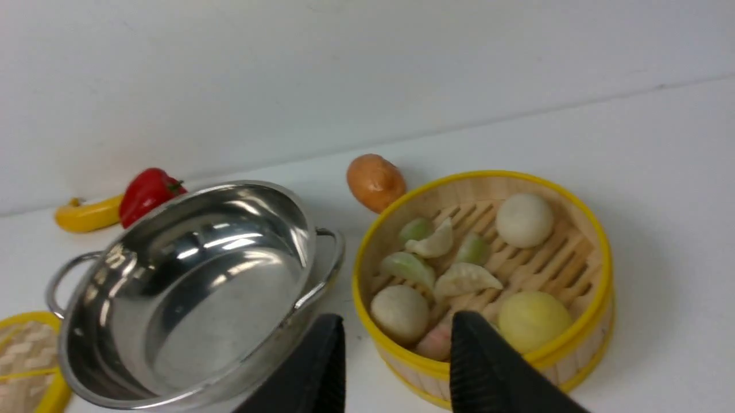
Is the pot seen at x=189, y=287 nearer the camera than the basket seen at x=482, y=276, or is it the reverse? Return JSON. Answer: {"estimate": "basket"}
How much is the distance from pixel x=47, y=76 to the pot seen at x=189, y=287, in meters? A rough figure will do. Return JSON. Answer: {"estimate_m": 0.37}
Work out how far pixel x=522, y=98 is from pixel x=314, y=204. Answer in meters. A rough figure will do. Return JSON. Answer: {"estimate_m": 0.28}
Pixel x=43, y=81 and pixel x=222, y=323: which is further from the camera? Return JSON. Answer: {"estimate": "pixel x=43, y=81"}
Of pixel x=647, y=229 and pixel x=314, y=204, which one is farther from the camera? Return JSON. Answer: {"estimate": "pixel x=314, y=204"}
